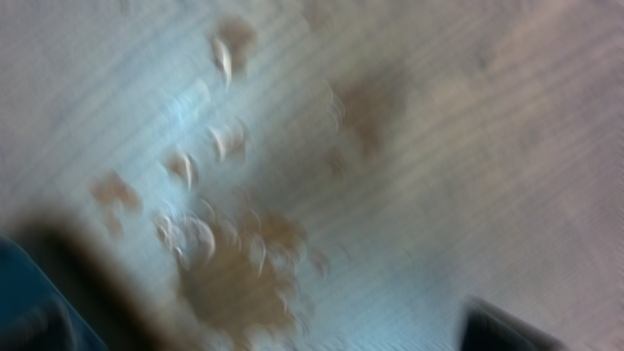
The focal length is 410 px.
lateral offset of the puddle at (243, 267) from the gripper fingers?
left: 0.5 inches
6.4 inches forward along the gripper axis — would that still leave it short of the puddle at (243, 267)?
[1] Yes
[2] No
[2] No
